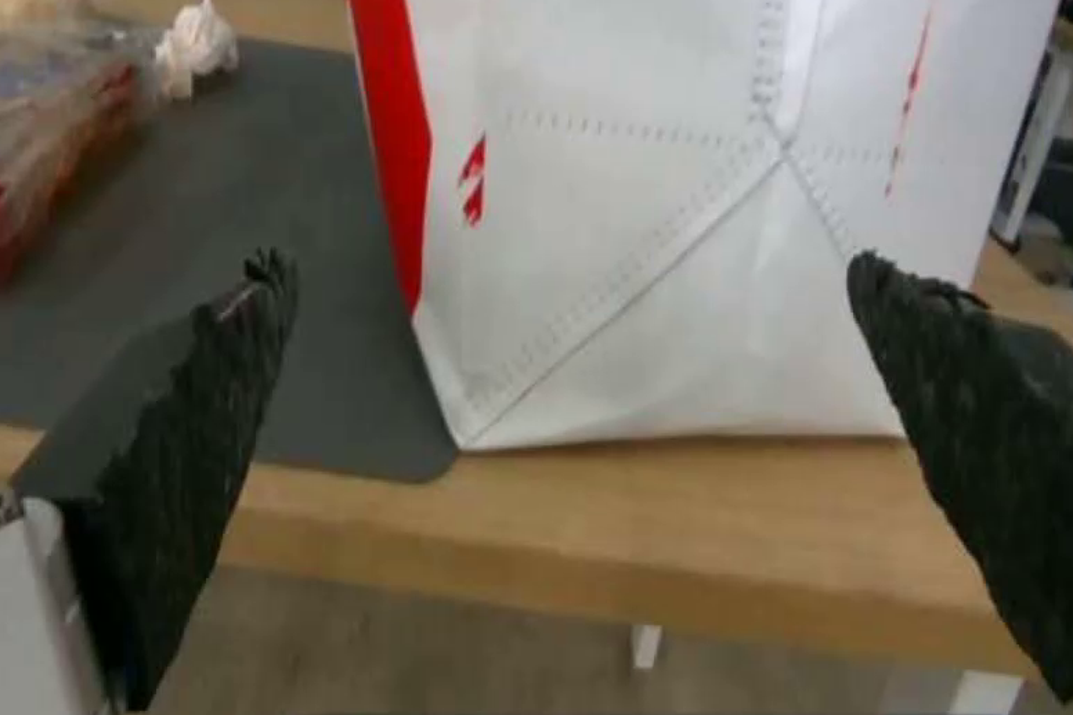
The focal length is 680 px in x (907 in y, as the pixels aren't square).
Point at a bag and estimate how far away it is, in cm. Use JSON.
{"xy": [689, 126], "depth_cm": 21.9}
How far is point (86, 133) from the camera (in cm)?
36.7
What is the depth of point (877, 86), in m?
0.22
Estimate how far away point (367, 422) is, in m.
0.26
